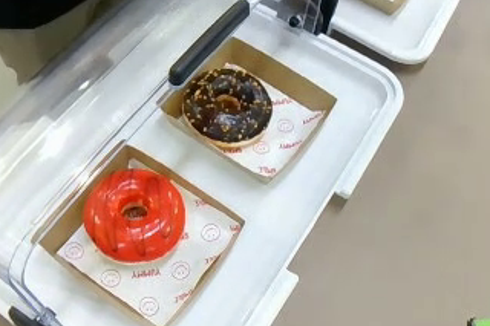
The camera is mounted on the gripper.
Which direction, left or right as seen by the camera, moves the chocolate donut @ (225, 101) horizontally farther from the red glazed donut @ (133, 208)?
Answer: right
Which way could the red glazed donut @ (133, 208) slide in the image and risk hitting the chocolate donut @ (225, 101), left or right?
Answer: right
